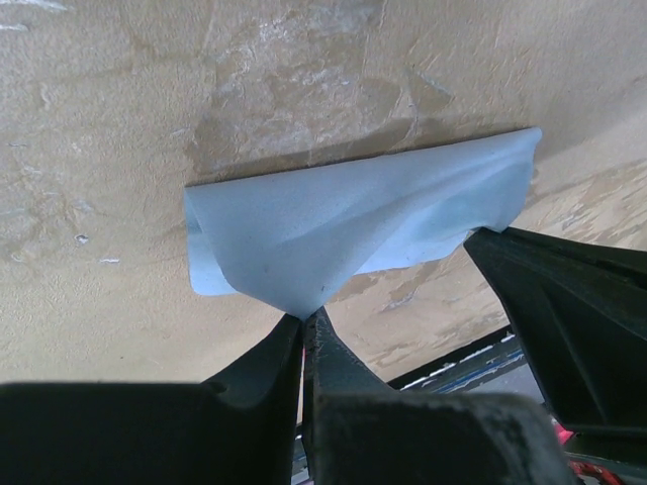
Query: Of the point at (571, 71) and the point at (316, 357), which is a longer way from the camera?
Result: the point at (571, 71)
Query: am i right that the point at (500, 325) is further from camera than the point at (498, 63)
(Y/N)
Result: Y
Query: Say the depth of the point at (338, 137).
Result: 5.1 in
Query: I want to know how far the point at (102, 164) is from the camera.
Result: 4.2 in
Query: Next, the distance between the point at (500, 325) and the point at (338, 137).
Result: 11.1 in
